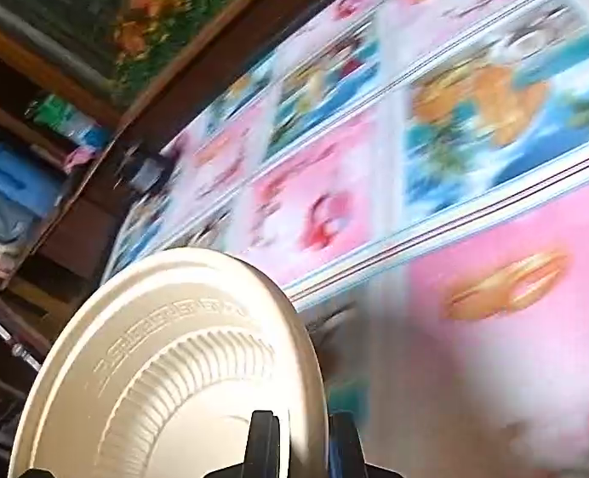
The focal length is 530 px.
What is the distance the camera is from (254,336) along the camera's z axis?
0.176m

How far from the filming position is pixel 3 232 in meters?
1.779

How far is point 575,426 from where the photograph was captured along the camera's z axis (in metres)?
0.135

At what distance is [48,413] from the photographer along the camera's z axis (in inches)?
7.28

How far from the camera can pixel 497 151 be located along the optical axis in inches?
8.99

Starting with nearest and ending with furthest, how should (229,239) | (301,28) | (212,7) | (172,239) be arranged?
1. (229,239)
2. (172,239)
3. (301,28)
4. (212,7)

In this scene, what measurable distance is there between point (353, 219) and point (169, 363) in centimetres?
13.4

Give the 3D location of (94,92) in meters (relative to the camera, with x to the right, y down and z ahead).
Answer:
(-0.603, -0.461, 1.482)

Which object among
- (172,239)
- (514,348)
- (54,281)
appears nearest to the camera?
(514,348)

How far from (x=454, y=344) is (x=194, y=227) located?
0.316 meters

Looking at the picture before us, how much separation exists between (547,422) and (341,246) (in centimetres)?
15.5

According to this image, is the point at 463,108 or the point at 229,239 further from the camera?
the point at 229,239

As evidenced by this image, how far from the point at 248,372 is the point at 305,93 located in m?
0.320

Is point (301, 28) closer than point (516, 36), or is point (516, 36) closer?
point (516, 36)

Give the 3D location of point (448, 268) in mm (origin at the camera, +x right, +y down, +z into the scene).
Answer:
(64, 11, 212)

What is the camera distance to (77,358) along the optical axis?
0.188m

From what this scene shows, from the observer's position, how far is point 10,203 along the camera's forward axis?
1.724 m

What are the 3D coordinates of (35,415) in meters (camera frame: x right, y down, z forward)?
(-0.105, 0.069, 0.184)

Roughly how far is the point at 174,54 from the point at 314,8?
2.975ft

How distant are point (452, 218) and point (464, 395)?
8.5cm

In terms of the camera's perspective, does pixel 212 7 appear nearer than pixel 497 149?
No

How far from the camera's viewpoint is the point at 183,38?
1317mm

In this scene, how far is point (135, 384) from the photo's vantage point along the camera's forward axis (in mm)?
192
